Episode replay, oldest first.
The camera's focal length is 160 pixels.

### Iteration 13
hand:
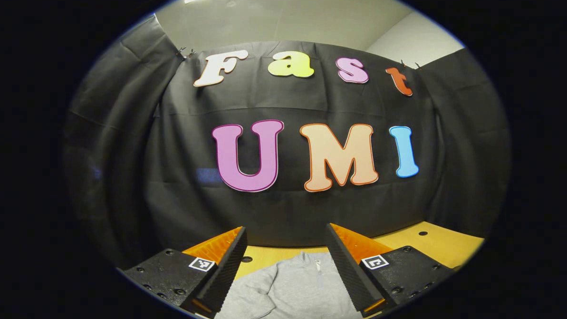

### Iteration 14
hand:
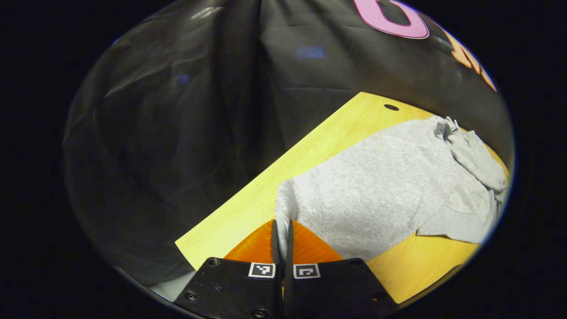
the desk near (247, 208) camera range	0.165 m
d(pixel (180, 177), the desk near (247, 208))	0.347 m
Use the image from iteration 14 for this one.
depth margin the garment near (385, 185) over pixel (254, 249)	0.073 m
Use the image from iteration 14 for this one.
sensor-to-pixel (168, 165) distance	0.339 m
